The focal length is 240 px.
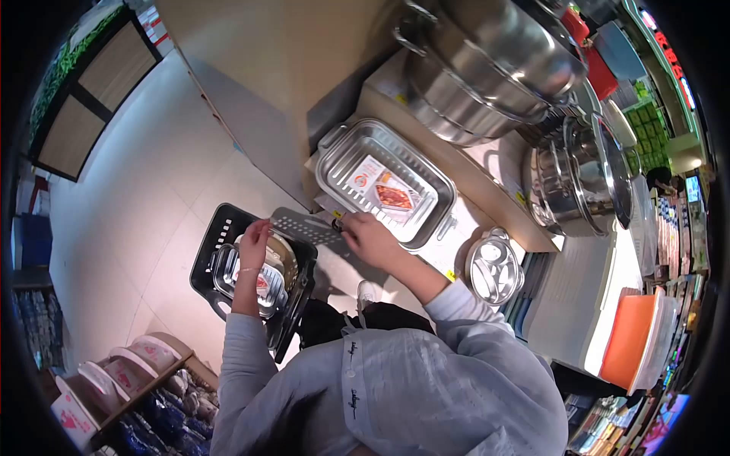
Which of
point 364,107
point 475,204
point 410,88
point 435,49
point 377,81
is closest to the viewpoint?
point 435,49

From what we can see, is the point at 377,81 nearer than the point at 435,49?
No

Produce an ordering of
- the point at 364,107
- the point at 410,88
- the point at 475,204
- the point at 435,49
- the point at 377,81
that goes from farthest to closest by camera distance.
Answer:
1. the point at 475,204
2. the point at 364,107
3. the point at 377,81
4. the point at 410,88
5. the point at 435,49

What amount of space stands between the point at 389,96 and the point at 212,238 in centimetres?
84.8

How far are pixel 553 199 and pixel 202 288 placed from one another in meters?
1.30

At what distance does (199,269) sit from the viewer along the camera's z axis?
0.82 metres

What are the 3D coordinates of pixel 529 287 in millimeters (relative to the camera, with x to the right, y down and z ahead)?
(535, 182, 618)

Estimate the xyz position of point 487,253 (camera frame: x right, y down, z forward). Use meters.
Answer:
(0.336, 0.059, 0.593)

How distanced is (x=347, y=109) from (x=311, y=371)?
0.57 m

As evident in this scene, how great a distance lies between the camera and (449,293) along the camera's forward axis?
0.35 m

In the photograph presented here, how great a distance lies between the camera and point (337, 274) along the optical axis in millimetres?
1337

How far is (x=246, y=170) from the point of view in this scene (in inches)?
46.48

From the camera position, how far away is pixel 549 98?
0.25 metres

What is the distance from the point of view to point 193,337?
109.3 cm

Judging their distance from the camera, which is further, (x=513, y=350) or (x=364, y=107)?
(x=364, y=107)

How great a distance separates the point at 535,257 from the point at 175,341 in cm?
208.5

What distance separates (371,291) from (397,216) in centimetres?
83.9

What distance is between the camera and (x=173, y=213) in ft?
3.74

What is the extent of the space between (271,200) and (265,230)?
882 mm

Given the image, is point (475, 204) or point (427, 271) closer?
point (427, 271)

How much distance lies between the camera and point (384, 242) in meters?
0.40

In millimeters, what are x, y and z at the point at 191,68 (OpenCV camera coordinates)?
(-518, -484, 417)

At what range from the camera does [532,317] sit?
1.759ft
